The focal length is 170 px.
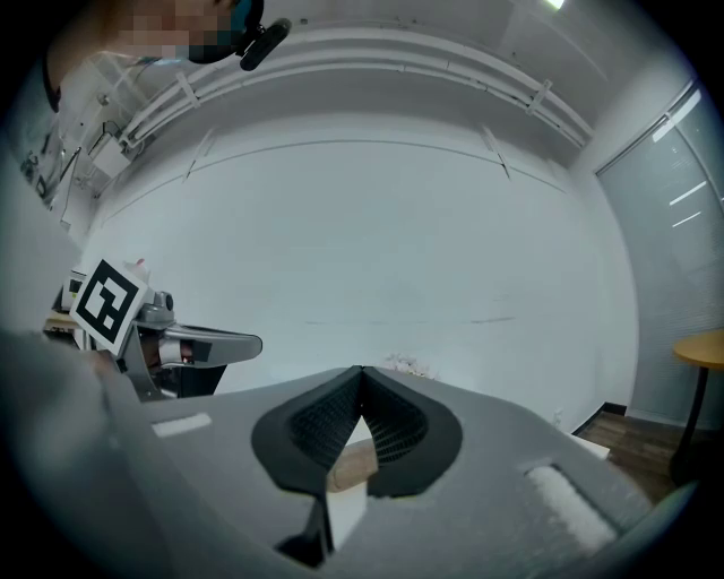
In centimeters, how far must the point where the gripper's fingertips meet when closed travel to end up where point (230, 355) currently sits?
12.8

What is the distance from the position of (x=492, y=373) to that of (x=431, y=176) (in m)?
1.03

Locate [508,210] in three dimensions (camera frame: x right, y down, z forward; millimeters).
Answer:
(853, -442, 768)

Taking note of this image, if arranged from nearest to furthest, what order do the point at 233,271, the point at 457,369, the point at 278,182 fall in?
1. the point at 457,369
2. the point at 233,271
3. the point at 278,182

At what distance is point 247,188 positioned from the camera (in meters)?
0.79

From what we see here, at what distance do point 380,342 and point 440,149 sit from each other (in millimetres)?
1166

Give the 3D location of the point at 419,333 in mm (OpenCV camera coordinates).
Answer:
(230, 188, 659)

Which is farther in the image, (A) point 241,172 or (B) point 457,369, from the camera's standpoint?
(A) point 241,172

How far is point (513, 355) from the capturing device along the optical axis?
62.8 cm

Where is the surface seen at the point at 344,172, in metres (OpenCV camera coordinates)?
(-0.093, -0.600, 0.798)

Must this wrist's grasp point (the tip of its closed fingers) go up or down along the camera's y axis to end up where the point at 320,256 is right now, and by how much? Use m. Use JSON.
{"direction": "up", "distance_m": 0.185}

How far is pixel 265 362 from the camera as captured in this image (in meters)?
0.64

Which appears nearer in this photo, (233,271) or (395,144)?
(233,271)

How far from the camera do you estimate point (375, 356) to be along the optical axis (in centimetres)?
64.4

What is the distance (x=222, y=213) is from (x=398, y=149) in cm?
107.8

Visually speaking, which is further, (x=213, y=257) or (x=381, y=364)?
(x=213, y=257)

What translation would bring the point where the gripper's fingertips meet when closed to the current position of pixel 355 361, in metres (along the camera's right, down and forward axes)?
(-0.018, 0.242, 0.534)

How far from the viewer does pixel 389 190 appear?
0.78m

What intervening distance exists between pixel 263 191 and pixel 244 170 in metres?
0.28

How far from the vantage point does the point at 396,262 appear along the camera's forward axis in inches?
28.03

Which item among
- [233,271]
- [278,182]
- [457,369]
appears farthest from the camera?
[278,182]

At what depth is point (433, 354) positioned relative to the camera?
642 millimetres

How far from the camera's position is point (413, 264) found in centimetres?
71.1

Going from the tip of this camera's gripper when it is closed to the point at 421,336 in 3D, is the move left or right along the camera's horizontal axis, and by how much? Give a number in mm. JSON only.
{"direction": "right", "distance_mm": 247}

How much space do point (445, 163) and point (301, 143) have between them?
88.2 centimetres

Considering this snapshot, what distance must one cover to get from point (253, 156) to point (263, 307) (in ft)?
3.21

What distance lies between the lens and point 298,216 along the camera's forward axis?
75.2cm
